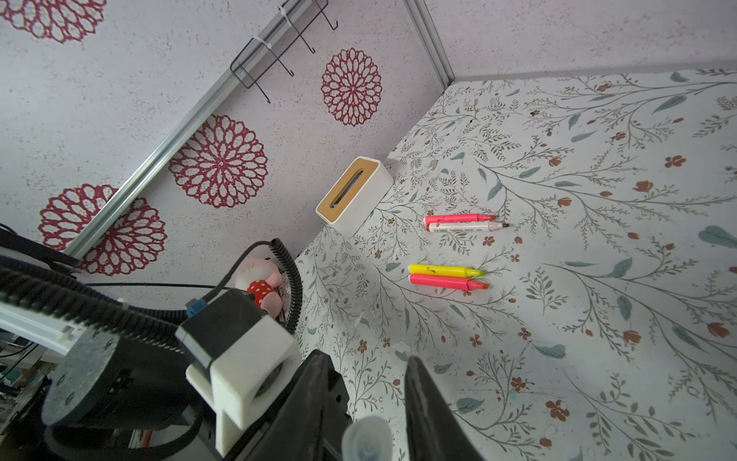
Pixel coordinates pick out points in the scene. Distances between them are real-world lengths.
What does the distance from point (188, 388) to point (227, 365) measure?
0.115 meters

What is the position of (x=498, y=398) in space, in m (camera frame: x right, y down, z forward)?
(0.142, 0.174, 0.275)

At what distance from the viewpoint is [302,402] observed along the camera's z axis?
2.76 inches

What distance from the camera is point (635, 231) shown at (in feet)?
0.923

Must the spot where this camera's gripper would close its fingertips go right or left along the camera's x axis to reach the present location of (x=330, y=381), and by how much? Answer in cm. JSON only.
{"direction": "left", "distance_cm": 2.5}

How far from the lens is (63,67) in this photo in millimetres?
454

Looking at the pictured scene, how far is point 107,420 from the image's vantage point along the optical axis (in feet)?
0.468

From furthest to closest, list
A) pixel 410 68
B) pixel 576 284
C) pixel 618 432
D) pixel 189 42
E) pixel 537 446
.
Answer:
pixel 410 68 → pixel 189 42 → pixel 576 284 → pixel 537 446 → pixel 618 432

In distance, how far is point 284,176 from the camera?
68.7 cm

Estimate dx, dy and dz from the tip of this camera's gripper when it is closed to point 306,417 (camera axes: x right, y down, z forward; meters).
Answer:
(-0.014, -0.004, -0.028)

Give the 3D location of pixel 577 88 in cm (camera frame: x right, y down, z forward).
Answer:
(35.9, -21.6, 43.6)

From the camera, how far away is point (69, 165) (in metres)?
0.504

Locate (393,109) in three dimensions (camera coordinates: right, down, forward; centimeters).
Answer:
(7.9, -31.0, 74.4)

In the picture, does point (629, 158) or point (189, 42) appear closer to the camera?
point (629, 158)

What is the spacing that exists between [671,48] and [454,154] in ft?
1.061

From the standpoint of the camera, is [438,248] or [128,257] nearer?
[438,248]

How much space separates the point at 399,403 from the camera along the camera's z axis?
1.095 ft

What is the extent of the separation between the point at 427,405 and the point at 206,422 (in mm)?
179

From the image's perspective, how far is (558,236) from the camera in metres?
0.327

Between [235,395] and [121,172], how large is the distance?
2.169 ft

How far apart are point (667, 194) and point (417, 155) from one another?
0.411 meters

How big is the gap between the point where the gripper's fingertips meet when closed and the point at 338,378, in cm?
11.0

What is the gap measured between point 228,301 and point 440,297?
32.0 centimetres

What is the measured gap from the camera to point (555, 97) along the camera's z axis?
1.490 ft

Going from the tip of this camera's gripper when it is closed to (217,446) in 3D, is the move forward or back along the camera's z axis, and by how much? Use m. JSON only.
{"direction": "forward", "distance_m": 0.044}

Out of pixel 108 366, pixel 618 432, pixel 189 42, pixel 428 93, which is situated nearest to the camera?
pixel 108 366

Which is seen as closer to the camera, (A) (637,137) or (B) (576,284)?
(B) (576,284)
